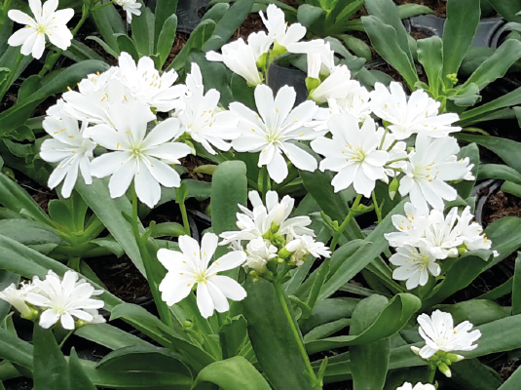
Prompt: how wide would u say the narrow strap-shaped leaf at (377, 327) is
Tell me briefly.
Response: roughly 18 millimetres

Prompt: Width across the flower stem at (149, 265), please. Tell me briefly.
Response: Approximately 3 millimetres.

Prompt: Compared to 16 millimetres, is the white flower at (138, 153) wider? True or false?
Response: True.

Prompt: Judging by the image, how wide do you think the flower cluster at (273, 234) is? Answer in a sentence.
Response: It measures about 37 millimetres.

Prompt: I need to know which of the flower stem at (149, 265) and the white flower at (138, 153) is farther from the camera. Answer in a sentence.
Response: That would be the flower stem.

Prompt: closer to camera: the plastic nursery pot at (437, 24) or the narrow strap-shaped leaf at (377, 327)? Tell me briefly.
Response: The narrow strap-shaped leaf, I think.

